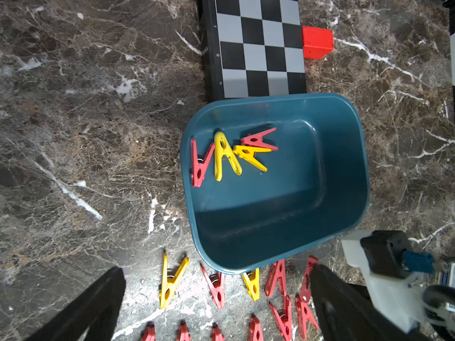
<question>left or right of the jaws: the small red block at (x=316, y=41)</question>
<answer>right</answer>
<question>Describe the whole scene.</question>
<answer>A teal bin holding a few red and yellow clips sits on a dark, marbled surface with pale veins. More red and yellow clips lie outside the bin, near the gripper's dark fingers. A checkered board and a red block are on the far side of the bin, and part of a white and black device shows at the right.</answer>
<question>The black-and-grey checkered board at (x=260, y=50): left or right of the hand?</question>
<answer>right</answer>
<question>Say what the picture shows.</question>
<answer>The picture shows a gripper's view of red and yellow clips in and around a teal bin on a marbled surface, with a checkered board behind it.</answer>
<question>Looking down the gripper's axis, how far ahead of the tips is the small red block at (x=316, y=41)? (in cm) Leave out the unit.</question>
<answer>26.8</answer>
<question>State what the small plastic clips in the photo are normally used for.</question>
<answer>Clipping or holding things together, such as laundry on a line.</answer>
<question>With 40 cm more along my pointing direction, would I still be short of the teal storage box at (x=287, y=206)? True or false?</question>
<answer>false</answer>
